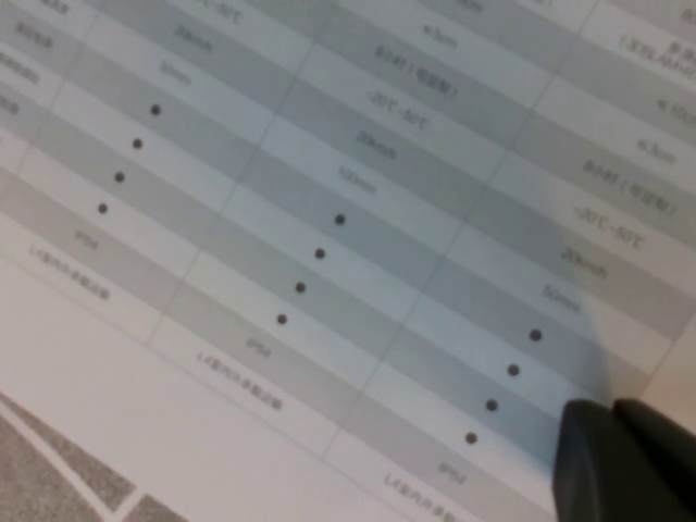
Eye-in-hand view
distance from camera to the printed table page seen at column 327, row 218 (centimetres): 13.1
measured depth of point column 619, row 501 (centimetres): 8.3
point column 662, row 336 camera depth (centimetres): 12.1
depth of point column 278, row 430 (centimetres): 13.3
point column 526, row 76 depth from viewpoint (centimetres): 12.6
